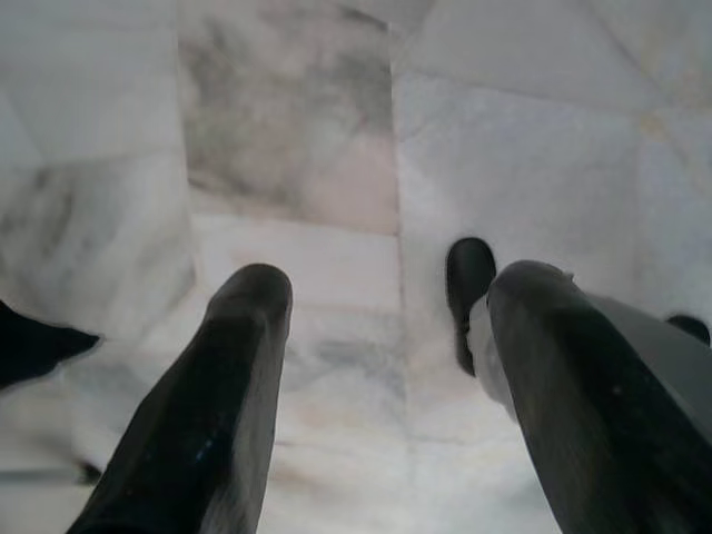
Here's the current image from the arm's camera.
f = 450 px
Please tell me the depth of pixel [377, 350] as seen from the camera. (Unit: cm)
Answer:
Approx. 64 cm.
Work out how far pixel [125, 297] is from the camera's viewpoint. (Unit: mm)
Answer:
Approx. 677 mm.
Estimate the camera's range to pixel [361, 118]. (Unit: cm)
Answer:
Approx. 61 cm.
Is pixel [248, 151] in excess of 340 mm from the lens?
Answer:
Yes.
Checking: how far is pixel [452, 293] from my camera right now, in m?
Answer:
Approx. 0.60 m.
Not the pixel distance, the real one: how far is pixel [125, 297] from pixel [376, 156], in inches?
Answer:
Approx. 17 in.
